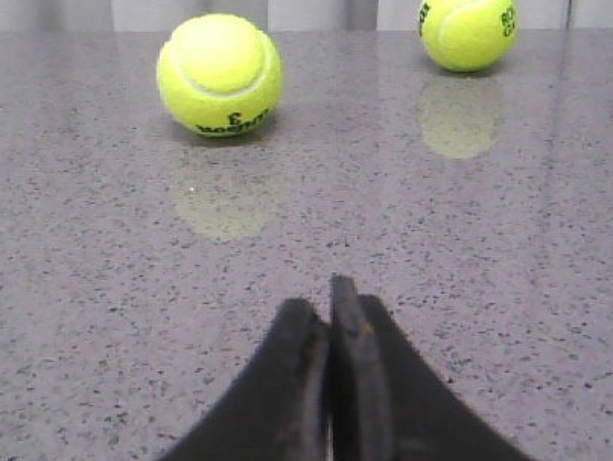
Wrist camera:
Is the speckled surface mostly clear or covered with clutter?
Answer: The speckled surface is mostly clear.
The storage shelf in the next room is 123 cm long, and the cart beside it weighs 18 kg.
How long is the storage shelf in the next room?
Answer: 123 cm
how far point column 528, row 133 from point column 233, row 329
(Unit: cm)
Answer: about 22.8 cm
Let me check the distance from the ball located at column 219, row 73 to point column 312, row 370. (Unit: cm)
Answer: about 30.2 cm
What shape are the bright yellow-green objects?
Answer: They are round, like spheres.
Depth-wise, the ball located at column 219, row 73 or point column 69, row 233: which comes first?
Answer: point column 69, row 233
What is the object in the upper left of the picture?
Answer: It is a yellow-green tennis ball.
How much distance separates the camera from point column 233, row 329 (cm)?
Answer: about 26.2 cm
